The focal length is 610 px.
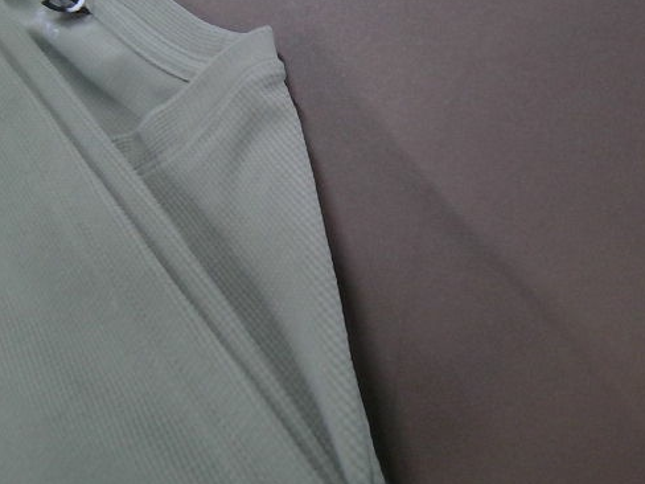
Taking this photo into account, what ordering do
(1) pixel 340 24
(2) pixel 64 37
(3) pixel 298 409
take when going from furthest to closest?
1. (2) pixel 64 37
2. (1) pixel 340 24
3. (3) pixel 298 409

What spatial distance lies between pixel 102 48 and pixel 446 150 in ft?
0.484

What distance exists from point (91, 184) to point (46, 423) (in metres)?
0.086

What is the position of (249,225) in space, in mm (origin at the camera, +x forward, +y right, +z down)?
(224, -27, -6)

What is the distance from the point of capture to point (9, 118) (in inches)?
9.94

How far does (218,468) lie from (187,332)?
1.71 inches

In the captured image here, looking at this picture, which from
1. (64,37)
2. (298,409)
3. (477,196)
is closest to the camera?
(298,409)

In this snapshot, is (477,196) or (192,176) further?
(192,176)

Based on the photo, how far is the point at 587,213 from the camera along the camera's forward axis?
7.99 inches

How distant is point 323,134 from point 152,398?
0.360ft

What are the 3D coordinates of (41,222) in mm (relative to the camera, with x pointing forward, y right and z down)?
(236, -109, -7)

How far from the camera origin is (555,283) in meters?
0.202

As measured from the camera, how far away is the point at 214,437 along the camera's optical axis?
190 millimetres

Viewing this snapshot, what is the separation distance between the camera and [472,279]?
0.208 metres

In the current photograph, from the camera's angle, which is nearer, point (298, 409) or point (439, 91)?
point (298, 409)

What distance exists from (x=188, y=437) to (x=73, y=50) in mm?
166

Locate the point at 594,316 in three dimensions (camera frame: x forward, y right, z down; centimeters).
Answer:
(19.8, 8.7, 2.4)

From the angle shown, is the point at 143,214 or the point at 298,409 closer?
the point at 298,409

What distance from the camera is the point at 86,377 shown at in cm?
20.7

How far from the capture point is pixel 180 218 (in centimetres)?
23.3

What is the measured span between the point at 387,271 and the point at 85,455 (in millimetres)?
117

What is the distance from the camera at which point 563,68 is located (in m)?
0.213

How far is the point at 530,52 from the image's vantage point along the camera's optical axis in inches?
8.50
